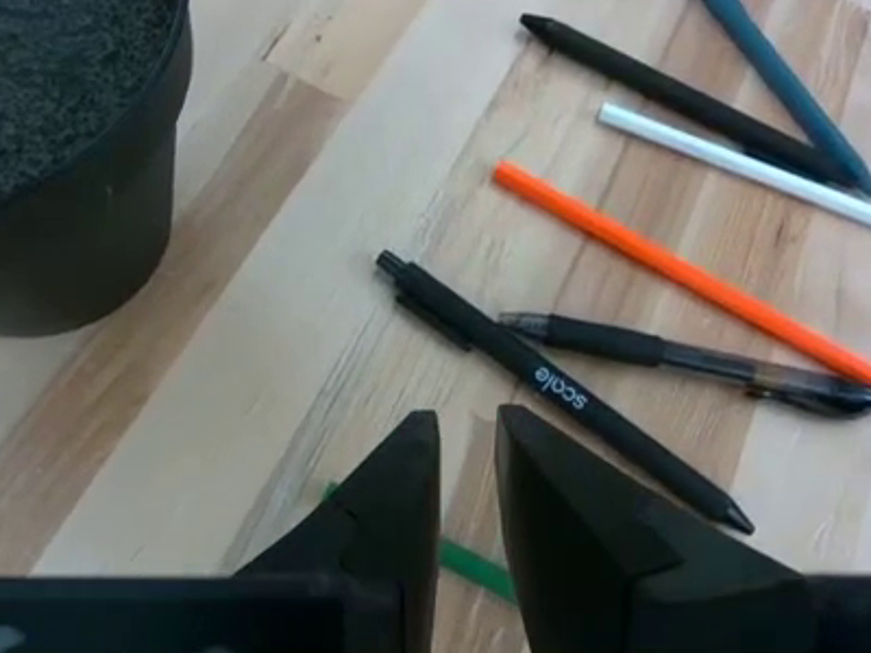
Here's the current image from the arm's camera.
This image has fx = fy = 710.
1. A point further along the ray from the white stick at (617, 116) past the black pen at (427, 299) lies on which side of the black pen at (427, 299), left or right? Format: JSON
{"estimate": "left"}
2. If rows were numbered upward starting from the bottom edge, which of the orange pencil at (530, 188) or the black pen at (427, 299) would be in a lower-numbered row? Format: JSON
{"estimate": "the black pen"}
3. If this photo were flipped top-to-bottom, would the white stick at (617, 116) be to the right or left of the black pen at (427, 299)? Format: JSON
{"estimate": "right"}
